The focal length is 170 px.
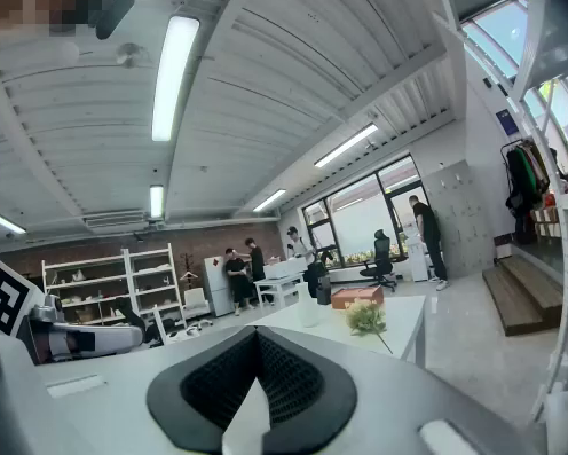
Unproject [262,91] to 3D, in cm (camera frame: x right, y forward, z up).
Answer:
(-18.6, 165.7, 151.5)

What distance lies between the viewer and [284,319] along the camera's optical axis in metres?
0.909

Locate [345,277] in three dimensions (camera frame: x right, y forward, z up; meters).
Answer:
(1.665, 4.489, -1.325)

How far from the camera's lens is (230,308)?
3781 mm

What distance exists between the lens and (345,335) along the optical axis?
0.576 metres

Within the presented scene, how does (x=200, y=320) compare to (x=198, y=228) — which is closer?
(x=200, y=320)

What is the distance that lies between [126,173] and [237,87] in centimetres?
206.5

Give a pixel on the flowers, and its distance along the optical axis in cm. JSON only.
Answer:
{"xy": [365, 315], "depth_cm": 55.7}

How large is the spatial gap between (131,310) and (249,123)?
322.0cm

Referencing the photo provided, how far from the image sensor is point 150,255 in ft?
10.748

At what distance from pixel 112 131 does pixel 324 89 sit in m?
2.517

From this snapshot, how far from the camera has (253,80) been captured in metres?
1.496

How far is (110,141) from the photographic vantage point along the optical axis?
1343mm

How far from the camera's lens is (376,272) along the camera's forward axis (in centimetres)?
310.9

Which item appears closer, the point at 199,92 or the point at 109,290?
the point at 199,92

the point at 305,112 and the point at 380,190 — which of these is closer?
the point at 305,112

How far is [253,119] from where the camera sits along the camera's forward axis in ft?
6.705

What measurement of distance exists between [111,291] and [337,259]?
5883 millimetres
